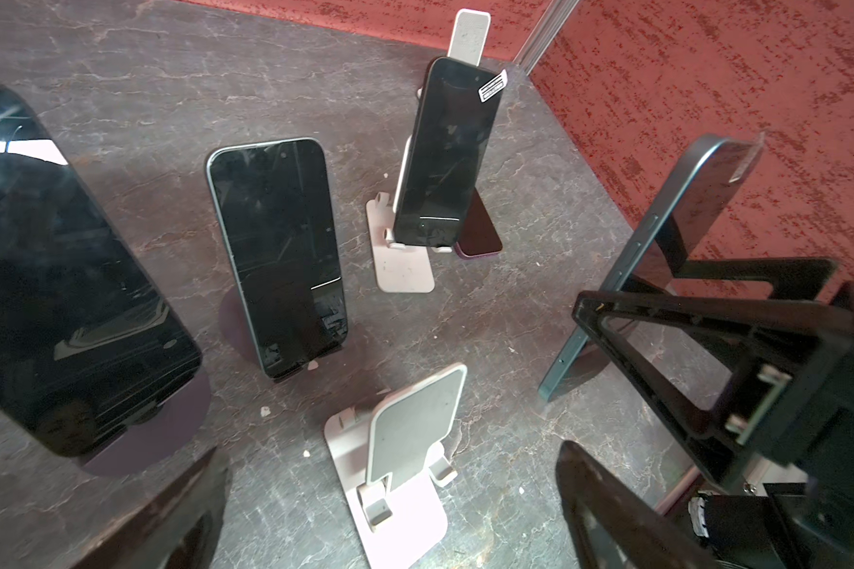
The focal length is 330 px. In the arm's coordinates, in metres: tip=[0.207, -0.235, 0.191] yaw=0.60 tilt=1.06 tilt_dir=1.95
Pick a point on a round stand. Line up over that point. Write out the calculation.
Round stand: at (151, 440)
Where the gripper would land: (302, 478)
Offset right in the image: about -0.102 m
Offset up in the image: about 0.020 m
Image right, in the arm's axes = (cos(yaw), sin(yaw)) = (cos(0.60), sin(0.60)) = (0.825, 0.565)
Image up, in the arm's axes = (-sin(yaw), cos(yaw)) = (-0.565, 0.825)
Move = offset right * image right + offset up * image up = -0.102 * (0.825, 0.565) + 0.020 * (-0.565, 0.825) = (-0.095, -0.041) m
New position = tip + move = (0.207, -0.235) + (-0.095, -0.041) = (0.112, -0.276) m
Distance to move = sqrt((-0.095)^2 + (-0.041)^2) = 0.103 m
Lined up to begin with (within 0.02 m)? 0.103 >= 0.02, so no
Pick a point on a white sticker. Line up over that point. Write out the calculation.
White sticker: at (499, 80)
Where the gripper would land: (302, 478)
Offset right in the image: about 0.098 m
Offset up in the image: about 0.260 m
Image right, in the arm's axes = (cos(yaw), sin(yaw)) = (cos(0.60), sin(0.60)) = (0.825, 0.565)
Image up, in the arm's axes = (-sin(yaw), cos(yaw)) = (-0.565, 0.825)
Move = offset right * image right + offset up * image up = 0.098 * (0.825, 0.565) + 0.260 * (-0.565, 0.825) = (-0.066, 0.270) m
New position = tip + move = (0.207, -0.235) + (-0.066, 0.270) = (0.141, 0.035) m
Distance to move = sqrt((-0.066)^2 + 0.270^2) = 0.278 m
Lined up to begin with (within 0.02 m)? 0.278 >= 0.02, so no
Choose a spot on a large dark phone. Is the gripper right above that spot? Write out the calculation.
Large dark phone: at (453, 123)
Where the gripper would land: (302, 478)
Offset right in the image: about 0.072 m
Offset up in the image: about 0.237 m
Image right, in the arm's axes = (cos(yaw), sin(yaw)) = (cos(0.60), sin(0.60)) = (0.825, 0.565)
Image up, in the arm's axes = (-sin(yaw), cos(yaw)) = (-0.565, 0.825)
Move = offset right * image right + offset up * image up = 0.072 * (0.825, 0.565) + 0.237 * (-0.565, 0.825) = (-0.075, 0.236) m
New position = tip + move = (0.207, -0.235) + (-0.075, 0.236) = (0.132, 0.001) m
Distance to move = sqrt((-0.075)^2 + 0.236^2) = 0.248 m
Lined up (within 0.02 m)? 0.248 >= 0.02, so no
